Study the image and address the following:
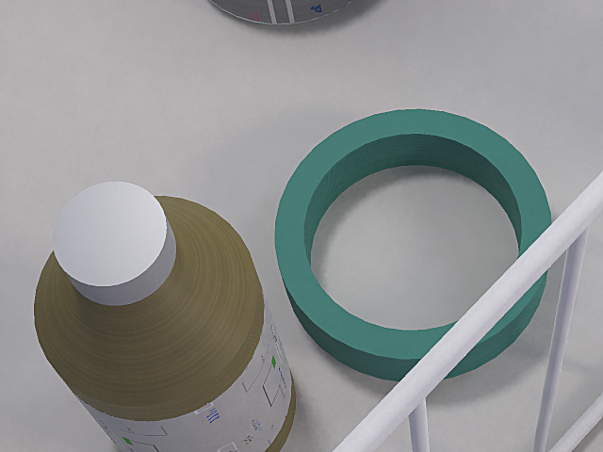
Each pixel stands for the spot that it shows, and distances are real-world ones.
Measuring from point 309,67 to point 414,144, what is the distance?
0.063 metres

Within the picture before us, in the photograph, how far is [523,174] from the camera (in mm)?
467

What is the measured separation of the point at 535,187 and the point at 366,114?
0.080 m

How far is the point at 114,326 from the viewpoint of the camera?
13.96 inches

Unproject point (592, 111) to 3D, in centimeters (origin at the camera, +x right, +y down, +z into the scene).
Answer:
(11.0, -4.3, 50.3)

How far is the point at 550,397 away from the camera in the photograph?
35.6 cm

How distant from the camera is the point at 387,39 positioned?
527mm

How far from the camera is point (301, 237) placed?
46.6cm

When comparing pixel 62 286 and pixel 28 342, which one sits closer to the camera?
pixel 62 286

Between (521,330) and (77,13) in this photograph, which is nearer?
(521,330)

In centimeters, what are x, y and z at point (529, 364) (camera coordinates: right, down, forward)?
(7.9, 4.8, 46.2)

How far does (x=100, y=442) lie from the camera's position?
0.467m

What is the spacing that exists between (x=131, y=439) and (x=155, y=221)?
0.293 feet

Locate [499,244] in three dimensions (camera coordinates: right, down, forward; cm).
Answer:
(7.2, 0.7, 48.3)

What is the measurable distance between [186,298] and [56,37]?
0.222 meters

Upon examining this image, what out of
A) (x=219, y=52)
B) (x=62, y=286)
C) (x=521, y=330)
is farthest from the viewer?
(x=219, y=52)

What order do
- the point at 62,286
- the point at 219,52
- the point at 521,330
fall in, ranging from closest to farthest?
1. the point at 62,286
2. the point at 521,330
3. the point at 219,52

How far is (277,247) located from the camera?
466mm

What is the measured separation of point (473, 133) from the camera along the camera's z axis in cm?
47.7

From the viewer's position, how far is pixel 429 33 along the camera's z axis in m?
0.526

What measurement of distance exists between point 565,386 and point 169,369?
160 mm

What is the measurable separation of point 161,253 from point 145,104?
196 mm

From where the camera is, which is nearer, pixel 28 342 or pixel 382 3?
pixel 28 342
